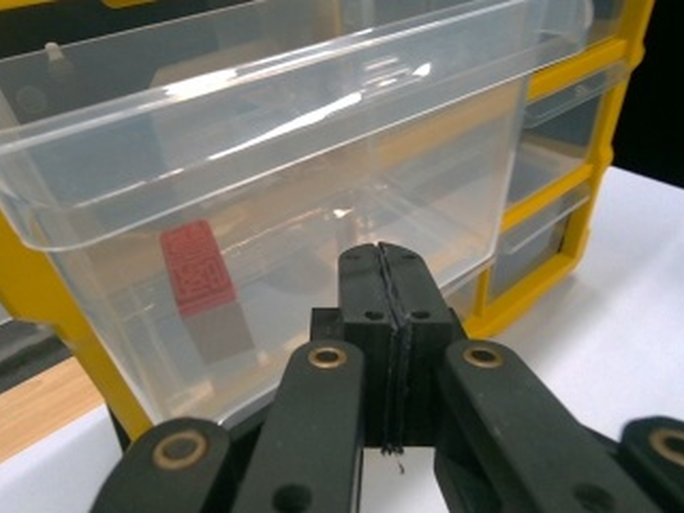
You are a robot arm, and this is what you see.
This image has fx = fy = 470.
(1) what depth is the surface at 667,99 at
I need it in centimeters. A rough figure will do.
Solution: Around 100 cm.
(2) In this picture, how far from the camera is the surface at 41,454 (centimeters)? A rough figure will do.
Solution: Roughly 34 cm from the viewpoint.
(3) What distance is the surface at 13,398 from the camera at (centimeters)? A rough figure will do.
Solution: 41 cm or so.
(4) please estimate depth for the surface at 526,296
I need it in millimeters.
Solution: Roughly 399 mm from the viewpoint.
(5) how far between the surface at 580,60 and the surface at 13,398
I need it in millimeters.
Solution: Around 531 mm.
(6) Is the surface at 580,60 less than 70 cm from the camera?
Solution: Yes.
